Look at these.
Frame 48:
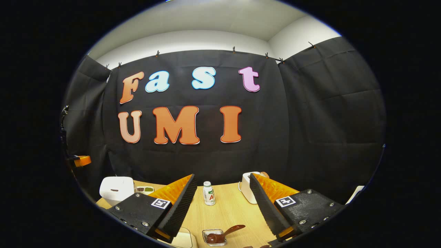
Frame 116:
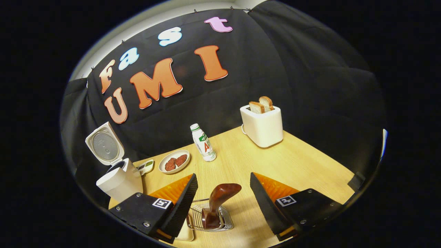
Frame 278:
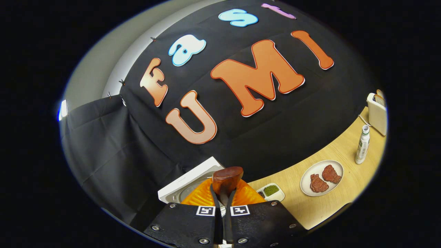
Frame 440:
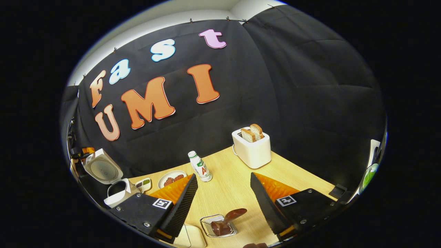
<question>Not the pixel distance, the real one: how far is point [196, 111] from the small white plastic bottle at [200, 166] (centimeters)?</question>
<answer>42.9 cm.</answer>
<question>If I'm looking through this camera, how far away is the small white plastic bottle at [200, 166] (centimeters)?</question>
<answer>45.8 cm.</answer>
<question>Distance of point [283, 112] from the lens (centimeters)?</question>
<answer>77.4 cm.</answer>
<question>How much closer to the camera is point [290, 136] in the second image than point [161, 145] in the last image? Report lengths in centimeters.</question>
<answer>29.2 cm.</answer>
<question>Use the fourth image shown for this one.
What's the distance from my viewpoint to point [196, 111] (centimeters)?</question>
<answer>72.9 cm.</answer>
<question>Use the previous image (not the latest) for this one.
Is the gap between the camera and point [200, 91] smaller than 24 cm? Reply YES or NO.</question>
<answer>NO.</answer>
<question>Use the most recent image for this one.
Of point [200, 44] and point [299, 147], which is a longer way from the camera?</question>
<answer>Point [299, 147].</answer>
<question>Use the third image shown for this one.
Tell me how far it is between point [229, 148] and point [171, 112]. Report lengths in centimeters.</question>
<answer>44.9 cm.</answer>
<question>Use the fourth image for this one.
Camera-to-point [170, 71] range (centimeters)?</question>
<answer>60.0 cm.</answer>
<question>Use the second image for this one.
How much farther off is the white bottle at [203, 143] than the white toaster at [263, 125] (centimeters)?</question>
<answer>7.1 cm.</answer>
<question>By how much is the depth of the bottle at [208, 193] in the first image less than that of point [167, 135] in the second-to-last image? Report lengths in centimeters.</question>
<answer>28.8 cm.</answer>
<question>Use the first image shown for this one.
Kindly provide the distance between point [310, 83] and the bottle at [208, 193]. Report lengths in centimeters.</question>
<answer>116.3 cm.</answer>
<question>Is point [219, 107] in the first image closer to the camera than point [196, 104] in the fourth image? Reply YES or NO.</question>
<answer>NO.</answer>
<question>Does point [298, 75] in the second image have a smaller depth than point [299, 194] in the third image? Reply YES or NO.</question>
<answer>NO.</answer>
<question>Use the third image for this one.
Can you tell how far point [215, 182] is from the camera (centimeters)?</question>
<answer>9.6 cm.</answer>
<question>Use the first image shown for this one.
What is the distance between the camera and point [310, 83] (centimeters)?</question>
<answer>63.2 cm.</answer>
